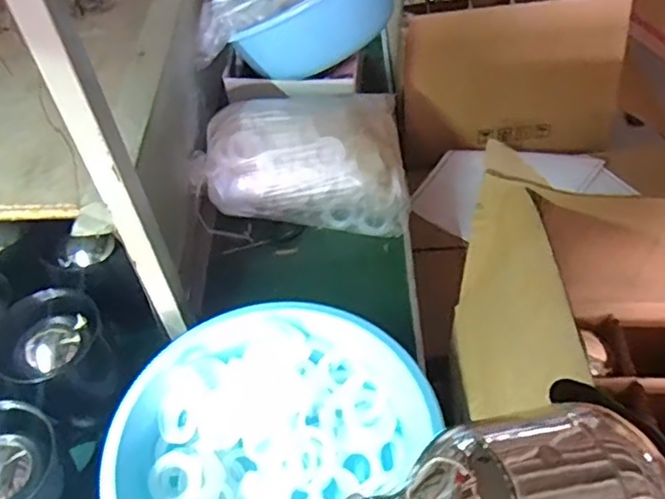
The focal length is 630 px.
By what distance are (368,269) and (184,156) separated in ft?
1.201

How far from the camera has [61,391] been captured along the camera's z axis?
766 millimetres

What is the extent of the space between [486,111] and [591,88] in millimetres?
206

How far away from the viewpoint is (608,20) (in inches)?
45.99

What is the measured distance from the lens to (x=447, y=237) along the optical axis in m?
1.192

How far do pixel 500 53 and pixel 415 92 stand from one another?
0.178 metres

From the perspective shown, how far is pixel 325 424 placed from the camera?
0.797 metres

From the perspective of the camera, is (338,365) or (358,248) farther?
(358,248)

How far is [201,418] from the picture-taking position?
77.5cm

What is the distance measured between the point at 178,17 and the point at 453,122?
0.567m

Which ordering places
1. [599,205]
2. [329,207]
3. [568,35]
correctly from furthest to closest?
[568,35]
[329,207]
[599,205]

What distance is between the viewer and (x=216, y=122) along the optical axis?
1079 millimetres

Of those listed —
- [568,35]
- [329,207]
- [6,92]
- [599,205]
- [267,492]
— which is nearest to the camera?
[599,205]

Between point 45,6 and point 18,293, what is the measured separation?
440 mm

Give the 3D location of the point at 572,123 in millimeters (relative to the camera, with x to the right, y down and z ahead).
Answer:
(491, -257, 1279)

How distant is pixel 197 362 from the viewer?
0.783 metres

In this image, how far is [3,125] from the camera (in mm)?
868

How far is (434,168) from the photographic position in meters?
1.264

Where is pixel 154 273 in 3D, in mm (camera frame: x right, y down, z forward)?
(-218, 29, 768)

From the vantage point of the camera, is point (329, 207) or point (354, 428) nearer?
point (354, 428)

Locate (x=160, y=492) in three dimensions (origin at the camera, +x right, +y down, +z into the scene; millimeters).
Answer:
(-203, 287, 739)

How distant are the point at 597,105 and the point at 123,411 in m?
1.058

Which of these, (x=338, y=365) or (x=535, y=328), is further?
(x=338, y=365)
